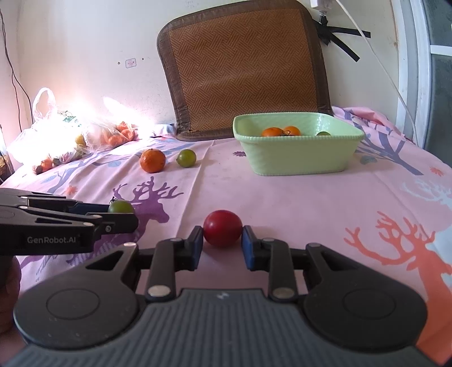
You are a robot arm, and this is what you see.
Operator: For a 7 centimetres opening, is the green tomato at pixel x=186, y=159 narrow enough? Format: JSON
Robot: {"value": true}
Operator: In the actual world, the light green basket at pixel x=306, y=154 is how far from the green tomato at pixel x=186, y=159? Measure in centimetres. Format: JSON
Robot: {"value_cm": 16.6}
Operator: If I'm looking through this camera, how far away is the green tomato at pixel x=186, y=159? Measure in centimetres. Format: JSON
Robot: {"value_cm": 30.0}
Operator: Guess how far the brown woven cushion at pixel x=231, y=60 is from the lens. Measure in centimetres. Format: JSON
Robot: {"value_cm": 43.8}
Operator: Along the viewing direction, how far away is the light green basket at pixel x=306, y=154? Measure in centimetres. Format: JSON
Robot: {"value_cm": 22.9}
